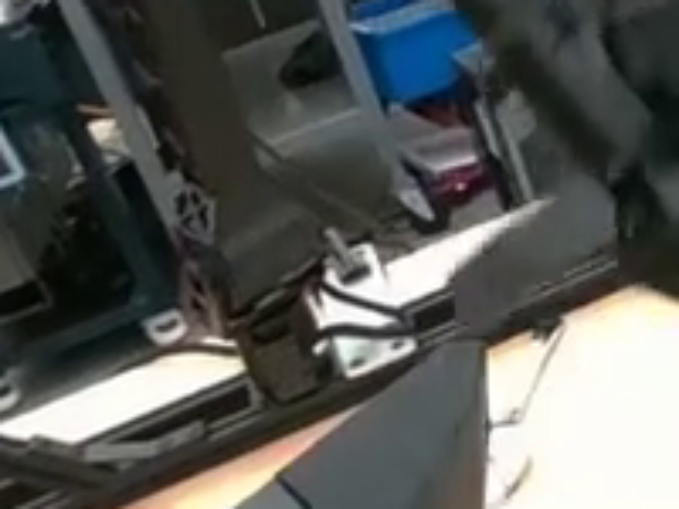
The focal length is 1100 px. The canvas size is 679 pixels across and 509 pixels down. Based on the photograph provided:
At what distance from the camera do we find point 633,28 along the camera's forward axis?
32.6cm

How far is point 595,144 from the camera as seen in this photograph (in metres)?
0.336

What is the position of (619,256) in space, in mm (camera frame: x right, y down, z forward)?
(94, 1, 357)

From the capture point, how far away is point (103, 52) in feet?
9.222

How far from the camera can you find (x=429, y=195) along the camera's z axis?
289.2 centimetres

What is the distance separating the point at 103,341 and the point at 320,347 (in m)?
2.361

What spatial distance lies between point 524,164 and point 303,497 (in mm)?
2433

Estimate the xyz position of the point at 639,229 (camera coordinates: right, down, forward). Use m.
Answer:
(0.096, -0.008, 0.340)

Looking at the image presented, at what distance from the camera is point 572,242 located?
307 millimetres

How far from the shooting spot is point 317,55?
3340 mm

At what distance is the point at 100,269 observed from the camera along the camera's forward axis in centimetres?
309.4

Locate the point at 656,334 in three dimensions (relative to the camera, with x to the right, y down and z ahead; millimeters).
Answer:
(205, 52, 688)

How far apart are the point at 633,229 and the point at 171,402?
52.7cm

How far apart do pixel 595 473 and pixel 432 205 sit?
232.3cm

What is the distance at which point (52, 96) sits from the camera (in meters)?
2.746

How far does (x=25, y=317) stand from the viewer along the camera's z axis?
10.216 feet
